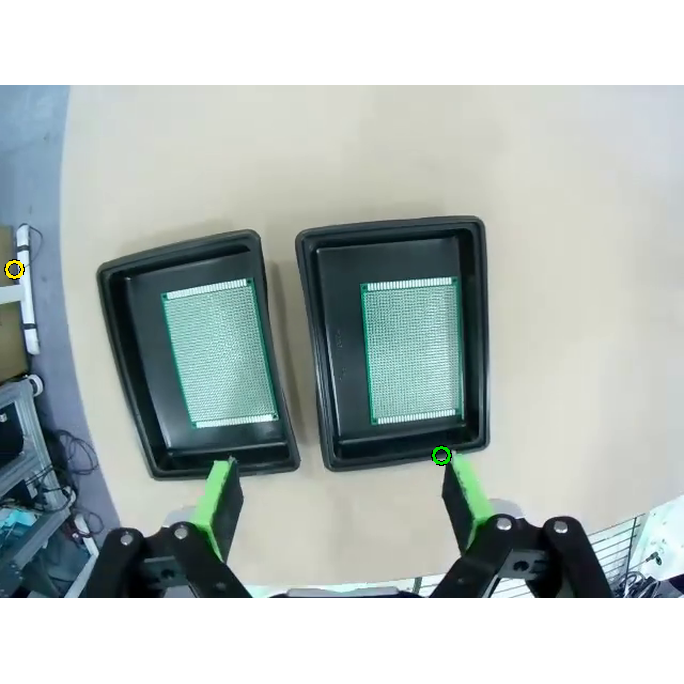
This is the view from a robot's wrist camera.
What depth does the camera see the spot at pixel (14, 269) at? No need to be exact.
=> Approx. 1.06m.
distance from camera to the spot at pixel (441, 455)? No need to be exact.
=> Approx. 0.31m.
